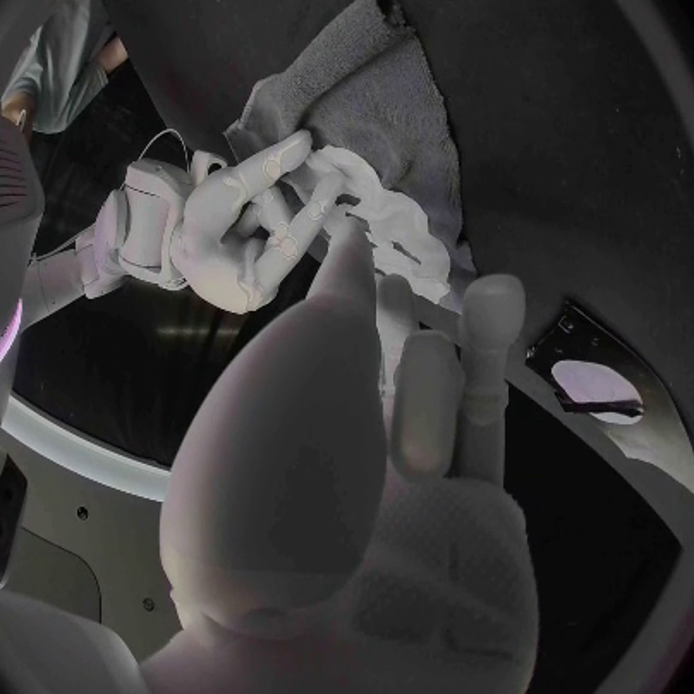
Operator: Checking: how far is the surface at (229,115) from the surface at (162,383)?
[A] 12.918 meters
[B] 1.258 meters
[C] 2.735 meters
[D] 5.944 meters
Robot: B
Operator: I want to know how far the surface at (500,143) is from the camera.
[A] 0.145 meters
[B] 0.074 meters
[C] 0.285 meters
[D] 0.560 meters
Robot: B
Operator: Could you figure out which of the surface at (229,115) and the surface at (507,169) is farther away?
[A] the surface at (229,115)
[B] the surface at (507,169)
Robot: A
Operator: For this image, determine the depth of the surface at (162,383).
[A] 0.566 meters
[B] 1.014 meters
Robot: B
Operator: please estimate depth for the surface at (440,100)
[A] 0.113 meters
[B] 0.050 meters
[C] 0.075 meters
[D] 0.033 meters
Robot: C
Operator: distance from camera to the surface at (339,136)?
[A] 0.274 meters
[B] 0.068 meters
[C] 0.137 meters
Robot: C
